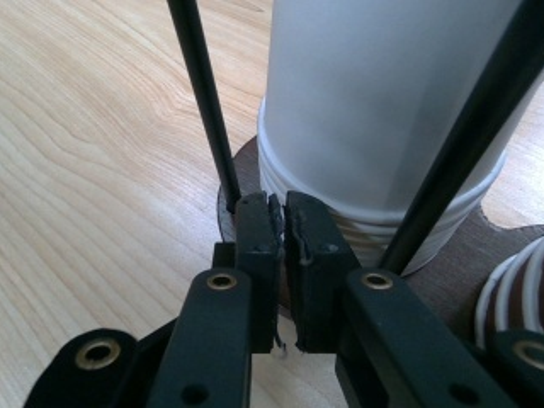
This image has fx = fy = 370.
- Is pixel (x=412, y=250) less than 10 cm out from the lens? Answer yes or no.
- yes
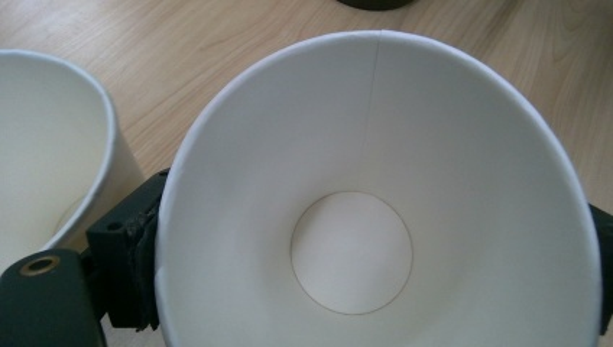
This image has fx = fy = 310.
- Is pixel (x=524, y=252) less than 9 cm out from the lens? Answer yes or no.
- yes
